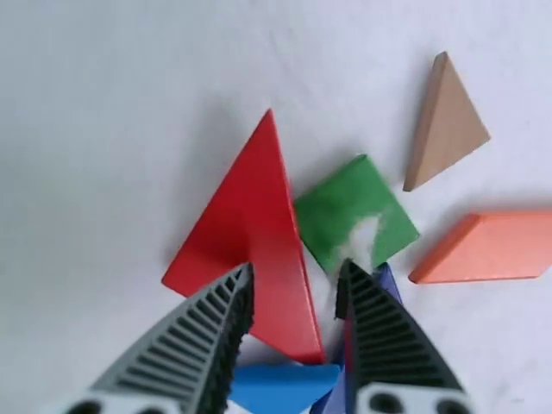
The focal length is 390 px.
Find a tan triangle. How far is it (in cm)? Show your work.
Pixel: (444, 130)
Endpoints: (418, 119), (490, 137)
Apparent span = √((490 − 418)² + (137 − 119)²) = 74 px
Real span ≈ 2.6 cm
Depth = focal length × real span / apparent span = 390 × 2.6 / 74 = 13.7 cm
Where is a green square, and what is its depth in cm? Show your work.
Pixel: (345, 207)
Endpoints: (308, 250), (393, 194)
Apparent span = √((393 − 308)² + (250 − 194)²) = 102 px
Real span ≈ 3.5 cm
Depth = focal length × real span / apparent span = 390 × 3.5 / 102 = 13.4 cm
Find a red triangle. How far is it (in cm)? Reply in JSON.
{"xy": [250, 223], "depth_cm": 12.5}
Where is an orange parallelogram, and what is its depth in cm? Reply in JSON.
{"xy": [486, 248], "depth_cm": 14.1}
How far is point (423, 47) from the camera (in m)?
0.138
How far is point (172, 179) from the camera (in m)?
0.134
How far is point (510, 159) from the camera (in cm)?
14.7
